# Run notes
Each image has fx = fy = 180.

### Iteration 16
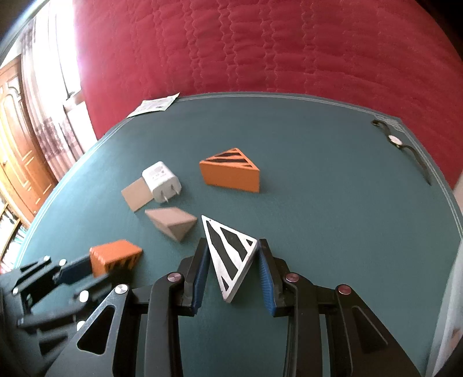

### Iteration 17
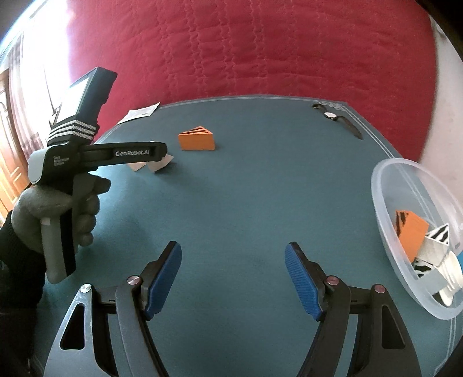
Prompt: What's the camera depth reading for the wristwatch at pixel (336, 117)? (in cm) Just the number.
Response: 32.4

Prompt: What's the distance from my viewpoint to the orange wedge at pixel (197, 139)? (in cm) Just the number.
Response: 26.2

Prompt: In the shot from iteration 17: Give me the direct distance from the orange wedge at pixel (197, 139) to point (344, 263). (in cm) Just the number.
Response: 25.0


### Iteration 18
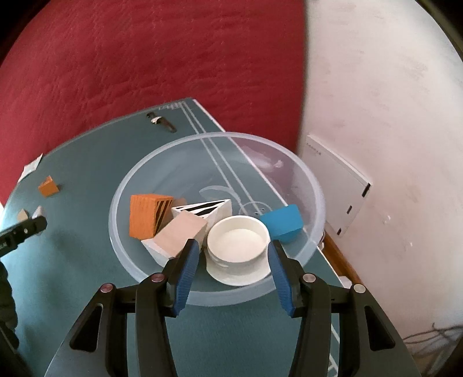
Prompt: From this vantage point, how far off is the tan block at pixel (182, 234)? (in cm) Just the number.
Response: 13.3

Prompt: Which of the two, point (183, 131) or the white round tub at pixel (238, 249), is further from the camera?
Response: point (183, 131)

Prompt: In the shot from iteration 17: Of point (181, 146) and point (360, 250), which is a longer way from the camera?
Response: point (181, 146)


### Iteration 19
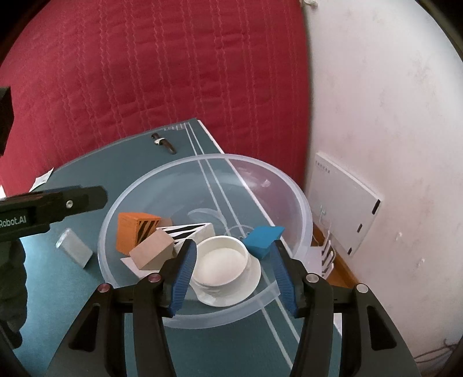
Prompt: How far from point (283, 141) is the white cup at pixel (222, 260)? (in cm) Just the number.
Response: 72.0

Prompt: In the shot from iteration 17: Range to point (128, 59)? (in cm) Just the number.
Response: 43.0

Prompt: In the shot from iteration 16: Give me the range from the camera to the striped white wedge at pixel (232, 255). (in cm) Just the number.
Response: 9.8

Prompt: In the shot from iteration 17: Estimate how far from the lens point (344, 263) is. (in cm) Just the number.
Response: 12.7

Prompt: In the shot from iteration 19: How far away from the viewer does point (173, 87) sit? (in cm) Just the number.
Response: 50.6

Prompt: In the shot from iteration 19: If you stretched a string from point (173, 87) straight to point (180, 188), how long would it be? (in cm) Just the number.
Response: 45.4

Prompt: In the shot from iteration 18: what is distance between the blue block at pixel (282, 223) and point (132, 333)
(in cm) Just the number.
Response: 17.2

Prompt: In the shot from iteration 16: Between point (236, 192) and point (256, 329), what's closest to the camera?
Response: point (256, 329)

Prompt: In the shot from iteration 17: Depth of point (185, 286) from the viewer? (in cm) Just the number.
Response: 13.1

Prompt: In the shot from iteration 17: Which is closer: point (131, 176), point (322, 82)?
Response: point (131, 176)

